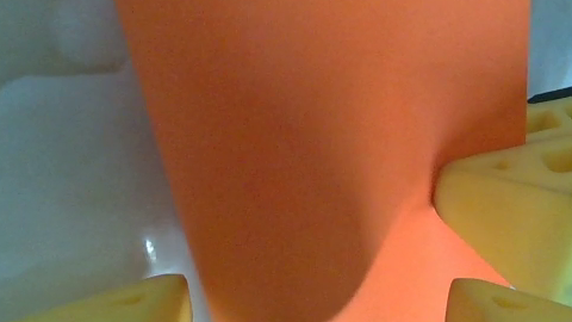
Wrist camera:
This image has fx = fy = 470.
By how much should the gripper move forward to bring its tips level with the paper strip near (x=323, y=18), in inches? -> 1.2 inches
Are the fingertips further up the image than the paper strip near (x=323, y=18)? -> No
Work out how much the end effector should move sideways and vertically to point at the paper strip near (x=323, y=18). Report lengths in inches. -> Right: 0.0 inches, then up: 1.9 inches
